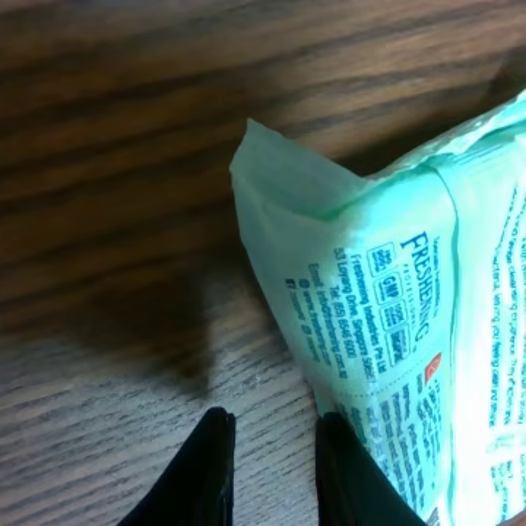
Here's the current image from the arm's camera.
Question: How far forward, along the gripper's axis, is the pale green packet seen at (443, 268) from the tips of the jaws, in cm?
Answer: 0.7 cm

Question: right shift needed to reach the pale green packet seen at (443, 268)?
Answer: yes

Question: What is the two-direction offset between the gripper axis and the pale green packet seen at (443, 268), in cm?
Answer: 2.9 cm right and 3.4 cm up

